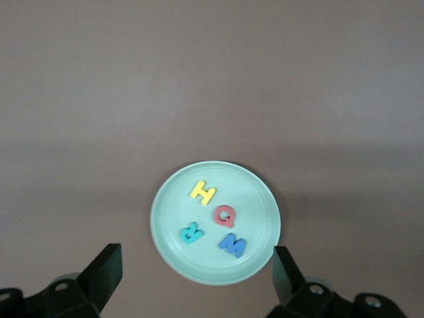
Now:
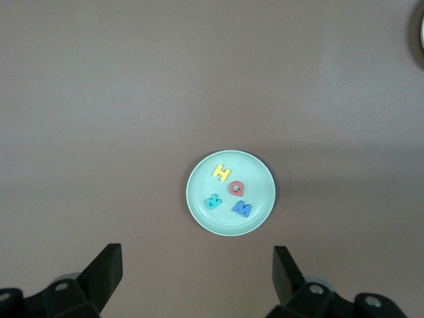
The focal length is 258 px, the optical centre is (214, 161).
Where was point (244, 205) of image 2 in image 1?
[235, 240]
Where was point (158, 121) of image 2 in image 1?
[114, 118]
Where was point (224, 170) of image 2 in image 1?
[206, 189]
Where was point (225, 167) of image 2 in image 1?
[208, 184]
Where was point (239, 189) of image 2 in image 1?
[228, 216]
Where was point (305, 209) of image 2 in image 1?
[327, 248]
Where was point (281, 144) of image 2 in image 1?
[291, 153]
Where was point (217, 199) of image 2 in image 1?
[197, 229]
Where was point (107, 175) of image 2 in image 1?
[50, 191]
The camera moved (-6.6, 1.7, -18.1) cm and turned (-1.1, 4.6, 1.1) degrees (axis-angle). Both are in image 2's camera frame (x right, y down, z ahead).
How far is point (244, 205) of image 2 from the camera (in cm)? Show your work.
In image 1: (235, 240)
Lens distortion: small
With the camera's turn undone = (235, 240) rotated by (1.1, -4.6, -1.1) degrees = (216, 234)
Disparity in y = 234 - 205 = 29 px
Pixels from centre = 234 - 161 = 73 px
Depth = (focal length * move down - pixels from centre * move ahead) / disparity = (258 * 1.7 - 73 * (-18.1)) / 29 = (438.6 - (-1321.3)) / 29 = 1759.9 / 29 = 60.7 cm
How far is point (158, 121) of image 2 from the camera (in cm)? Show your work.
In image 1: (114, 118)
Lens distortion: small
With the camera's turn undone = (114, 118) rotated by (1.1, -4.6, -1.1) degrees = (88, 113)
Disparity in x = 88 - 158 = -70 px
Pixels from centre = 88 - 214 = -126 px
Depth = (focal length * move right - pixels from centre * move ahead) / disparity = (258 * (-6.6) - (-126) * (-18.1)) / (-70) = (-1702.8 - 2280.6) / (-70) = -3983.4 / (-70) = 56.9 cm
